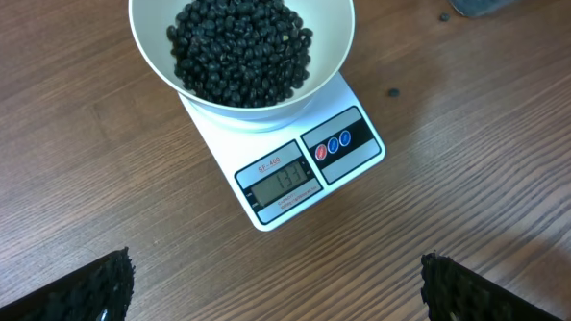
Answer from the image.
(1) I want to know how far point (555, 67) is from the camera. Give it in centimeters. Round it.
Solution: Measured from the camera, point (555, 67) is 39 centimeters away.
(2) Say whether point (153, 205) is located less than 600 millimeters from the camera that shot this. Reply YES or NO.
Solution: YES
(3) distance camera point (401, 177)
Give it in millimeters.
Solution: Relative to the camera, point (401, 177) sits at a depth of 330 millimeters.
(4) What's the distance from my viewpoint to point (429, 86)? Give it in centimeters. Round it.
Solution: The distance between the lens and point (429, 86) is 36 centimeters.
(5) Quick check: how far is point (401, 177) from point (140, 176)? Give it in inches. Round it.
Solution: Point (140, 176) lies at a distance from point (401, 177) of about 10 inches.
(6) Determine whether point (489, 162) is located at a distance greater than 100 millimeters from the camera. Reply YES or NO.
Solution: YES
